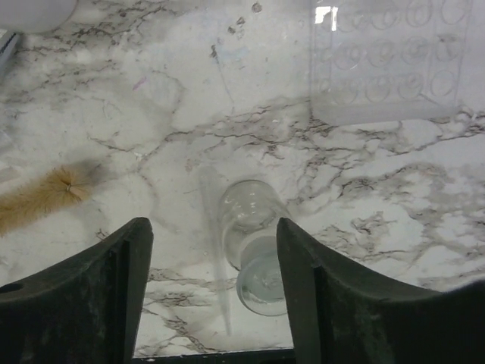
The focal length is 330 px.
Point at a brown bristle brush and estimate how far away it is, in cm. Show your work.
Pixel: (61, 189)
Edges: (20, 186), (35, 220)
Apparent size = √((35 - 20)² + (220 - 186)²) = 37 px
Actual size ≈ 2.6 cm
Depth = focal length × actual size / apparent size = 330 × 2.6 / 37 = 23.2 cm
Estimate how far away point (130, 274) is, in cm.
11.8
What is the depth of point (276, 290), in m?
0.16
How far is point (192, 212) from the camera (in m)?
0.24
